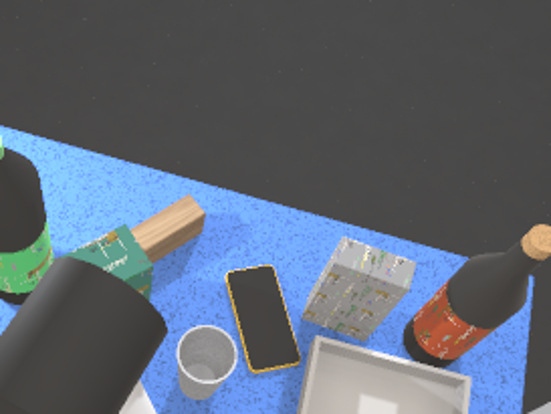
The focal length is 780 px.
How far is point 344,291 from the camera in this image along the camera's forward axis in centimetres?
93.0

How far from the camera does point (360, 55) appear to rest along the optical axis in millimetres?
2112

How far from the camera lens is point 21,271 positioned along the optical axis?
88.1cm

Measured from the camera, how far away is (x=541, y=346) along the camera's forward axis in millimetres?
1793

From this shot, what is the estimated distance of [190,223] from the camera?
3.296 ft

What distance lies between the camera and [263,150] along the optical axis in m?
1.915

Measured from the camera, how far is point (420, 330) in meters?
0.985

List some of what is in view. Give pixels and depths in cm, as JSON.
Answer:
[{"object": "bottle", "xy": [5, 217], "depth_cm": 76.7}, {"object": "block", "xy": [170, 229], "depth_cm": 99.4}, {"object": "phone", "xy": [263, 320], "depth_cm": 101.0}]

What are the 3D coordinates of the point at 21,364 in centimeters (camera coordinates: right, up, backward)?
(-15.7, -9.7, -46.1)

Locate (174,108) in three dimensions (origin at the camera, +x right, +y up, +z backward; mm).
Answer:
(-252, 245, -1930)

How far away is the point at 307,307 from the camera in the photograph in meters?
0.996
